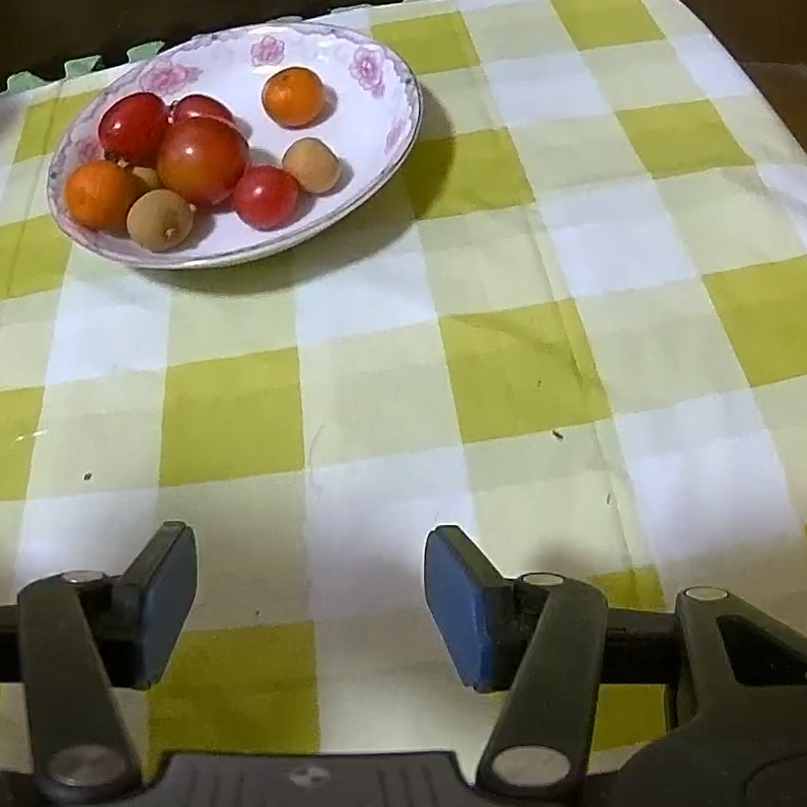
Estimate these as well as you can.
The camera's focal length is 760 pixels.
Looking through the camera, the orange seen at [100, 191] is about 320 mm away.
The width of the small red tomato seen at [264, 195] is 29 mm.
